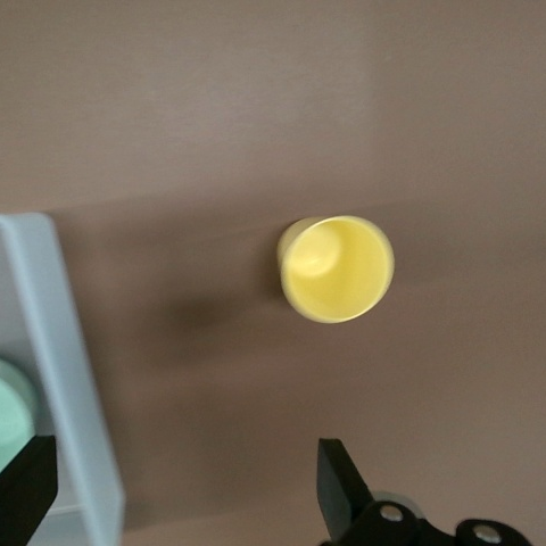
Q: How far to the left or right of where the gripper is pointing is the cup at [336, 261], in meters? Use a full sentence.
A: Compared with the fingertips, the cup at [336, 261] sits off to the side by 0.114 m to the right.
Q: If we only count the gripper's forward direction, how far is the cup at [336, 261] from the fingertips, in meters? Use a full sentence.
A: The fingertips would come level with the cup at [336, 261] after a forward move of 0.230 m.
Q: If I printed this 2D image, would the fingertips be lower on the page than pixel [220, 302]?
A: Yes.
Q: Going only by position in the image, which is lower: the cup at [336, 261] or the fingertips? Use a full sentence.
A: In the image, the fingertips appear lower than the cup at [336, 261].
